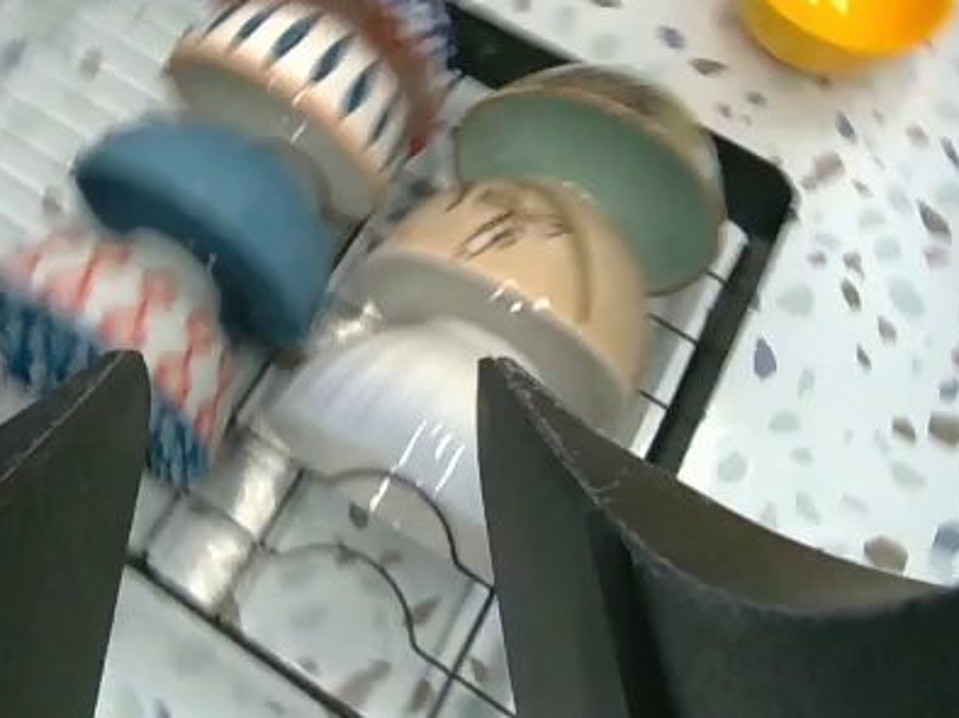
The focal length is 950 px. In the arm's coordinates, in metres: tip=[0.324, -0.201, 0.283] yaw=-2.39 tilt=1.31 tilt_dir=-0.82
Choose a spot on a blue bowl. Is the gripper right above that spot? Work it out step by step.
Blue bowl: at (198, 183)
Spot straight below the gripper: (320, 580)
Error right in the picture ~ -0.045 m
Error up in the picture ~ 0.119 m
Picture right, in the arm's axes = (cos(yaw), sin(yaw)) = (cos(-2.39), sin(-2.39)) = (-0.731, -0.683)
Picture up, in the arm's axes = (-sin(yaw), cos(yaw)) = (0.683, -0.731)
Move = error right * picture right + error up * picture up = -0.045 * (-0.731, -0.683) + 0.119 * (0.683, -0.731) = (0.114, -0.056) m
Goal = tip + move = (0.324, -0.201) + (0.114, -0.056) = (0.438, -0.257) m
Distance to move = sqrt(0.114**2 + (-0.056)**2) = 0.127 m
Lined up (within 0.02 m)? 0.127 >= 0.02, so no
